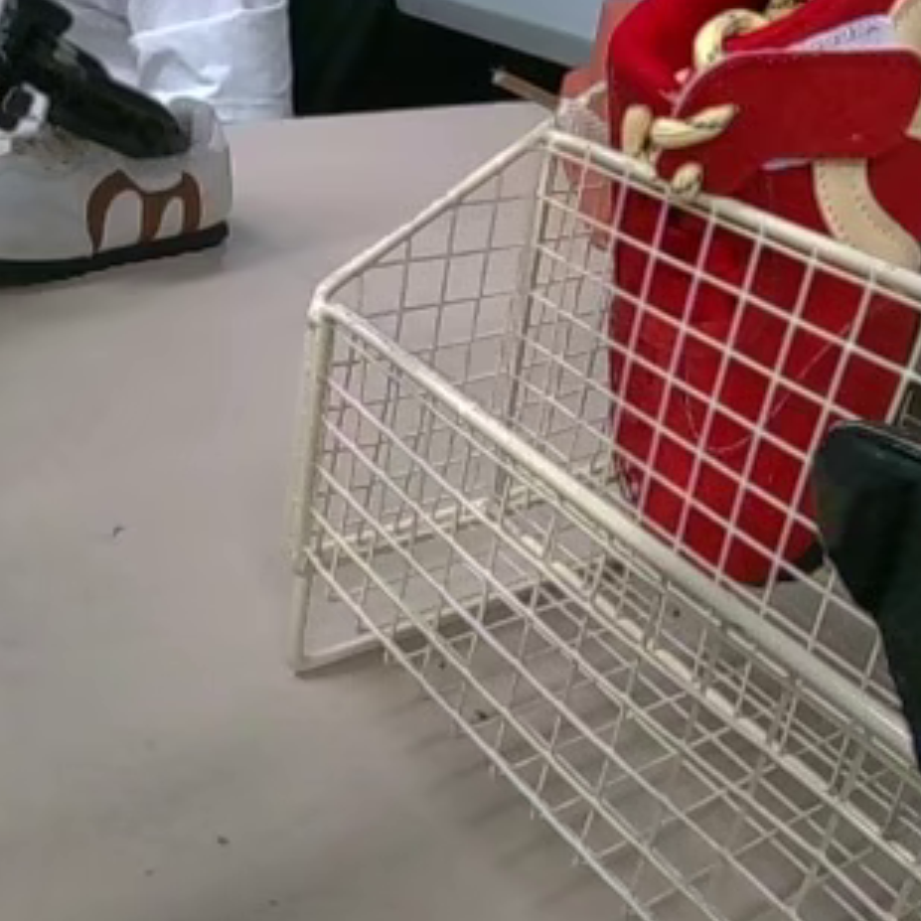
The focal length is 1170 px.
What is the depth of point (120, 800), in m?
0.27
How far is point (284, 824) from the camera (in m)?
0.26
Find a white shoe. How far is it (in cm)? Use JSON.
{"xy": [61, 207], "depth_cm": 50.2}
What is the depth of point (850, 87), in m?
0.22
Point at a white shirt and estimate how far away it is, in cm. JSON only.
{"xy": [174, 1], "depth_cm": 92.1}
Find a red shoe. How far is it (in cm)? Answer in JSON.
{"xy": [803, 73], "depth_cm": 22.0}
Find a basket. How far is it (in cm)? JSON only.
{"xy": [725, 782], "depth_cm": 27.0}
